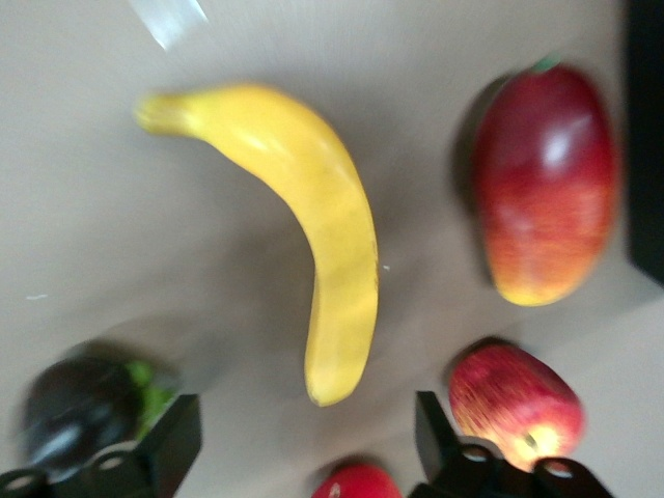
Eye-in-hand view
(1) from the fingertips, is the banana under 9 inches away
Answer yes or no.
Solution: Yes
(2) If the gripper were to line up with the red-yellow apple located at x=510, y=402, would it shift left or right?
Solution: Right
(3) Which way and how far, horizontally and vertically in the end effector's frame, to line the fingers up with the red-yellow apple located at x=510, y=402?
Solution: 4.4 inches to the right / 1.1 inches down
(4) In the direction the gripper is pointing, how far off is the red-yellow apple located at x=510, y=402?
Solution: About 2.5 inches
